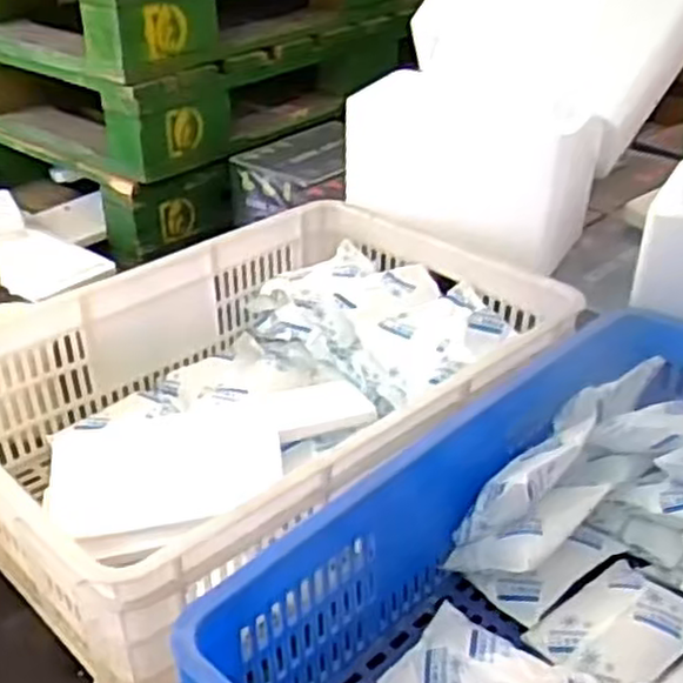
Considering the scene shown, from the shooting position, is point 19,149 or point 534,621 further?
point 19,149

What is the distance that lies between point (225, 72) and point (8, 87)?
46.3 cm

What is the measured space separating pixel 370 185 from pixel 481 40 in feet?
0.706

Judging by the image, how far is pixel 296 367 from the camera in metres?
1.046

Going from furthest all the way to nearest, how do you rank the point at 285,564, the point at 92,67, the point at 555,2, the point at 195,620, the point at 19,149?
the point at 19,149 > the point at 92,67 > the point at 555,2 > the point at 285,564 > the point at 195,620

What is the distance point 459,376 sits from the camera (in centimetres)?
78.1

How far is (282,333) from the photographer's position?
104.7 cm

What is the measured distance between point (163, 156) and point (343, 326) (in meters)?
0.592

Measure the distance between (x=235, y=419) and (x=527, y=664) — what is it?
0.402 m

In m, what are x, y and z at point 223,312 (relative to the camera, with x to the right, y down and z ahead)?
(-0.146, -0.035, 1.064)

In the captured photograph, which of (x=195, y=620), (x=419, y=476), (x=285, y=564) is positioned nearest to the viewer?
(x=195, y=620)

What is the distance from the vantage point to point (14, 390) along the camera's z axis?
88.4cm

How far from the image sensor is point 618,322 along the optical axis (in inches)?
34.50

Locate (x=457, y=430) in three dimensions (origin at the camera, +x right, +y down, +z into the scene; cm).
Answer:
(9.8, 7.6, 73.0)

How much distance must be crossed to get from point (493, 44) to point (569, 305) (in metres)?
0.369

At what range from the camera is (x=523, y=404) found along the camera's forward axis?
0.792 m

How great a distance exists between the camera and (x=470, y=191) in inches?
40.34

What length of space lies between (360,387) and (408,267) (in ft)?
0.519

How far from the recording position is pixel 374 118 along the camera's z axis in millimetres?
1091

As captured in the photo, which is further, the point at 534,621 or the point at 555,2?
the point at 555,2

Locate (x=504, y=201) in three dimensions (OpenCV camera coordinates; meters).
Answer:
(0.182, -0.154, 0.998)

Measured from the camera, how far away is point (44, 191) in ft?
5.519

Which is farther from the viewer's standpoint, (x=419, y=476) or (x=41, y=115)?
(x=41, y=115)
